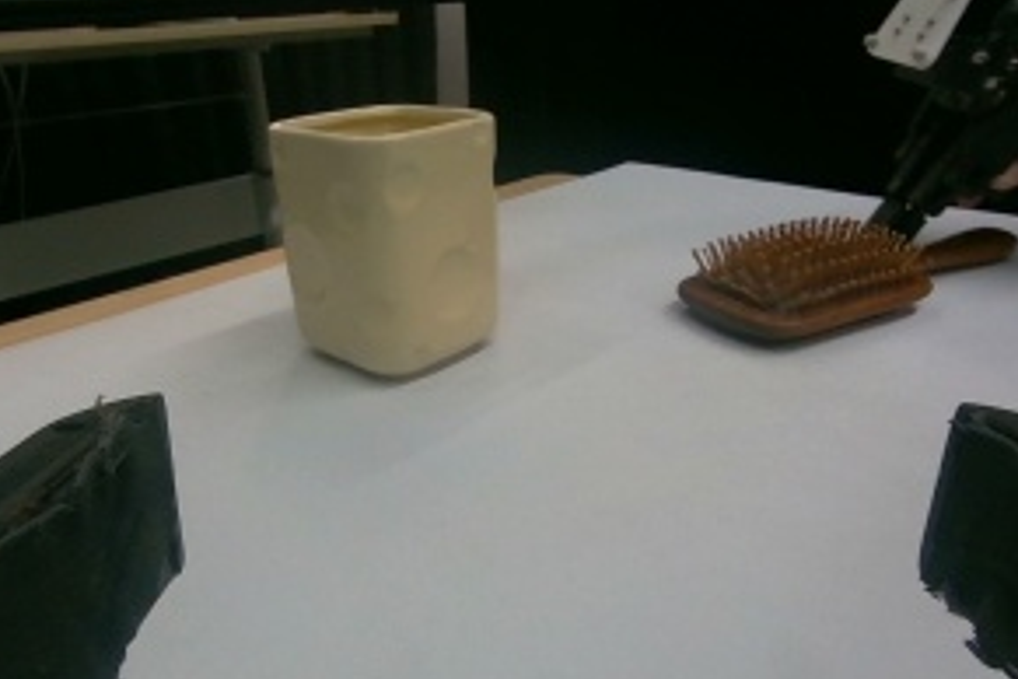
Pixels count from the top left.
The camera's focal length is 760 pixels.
To grasp the cream square cup at (383, 166), what opening width is needed in centimeters? Digits only. Answer: 9.7
Compute the depth of the cream square cup at (383, 166) in camera coordinates. Give it in centimeters. Digits only. Answer: 30.2
Tell me how far into the scene the hairbrush at (792, 281) sits, measured from the camera. Give it in centimeters. Digits only. Answer: 36.3
